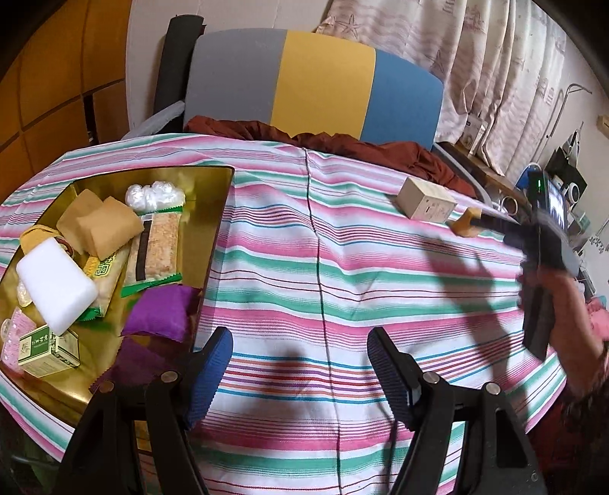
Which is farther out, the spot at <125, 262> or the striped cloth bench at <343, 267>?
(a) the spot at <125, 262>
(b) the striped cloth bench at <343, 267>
(b) the striped cloth bench at <343, 267>
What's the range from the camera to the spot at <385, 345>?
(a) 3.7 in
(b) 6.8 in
(a) 3.7 in
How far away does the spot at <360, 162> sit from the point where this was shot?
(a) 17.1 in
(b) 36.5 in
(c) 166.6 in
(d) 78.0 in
(a) 17.1 in
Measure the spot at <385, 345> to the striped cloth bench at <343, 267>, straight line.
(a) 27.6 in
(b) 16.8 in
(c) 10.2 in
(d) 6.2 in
(d) 6.2 in
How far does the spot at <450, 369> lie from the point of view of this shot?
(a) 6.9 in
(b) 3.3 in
(a) 6.9 in
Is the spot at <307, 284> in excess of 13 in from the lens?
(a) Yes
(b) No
(b) No
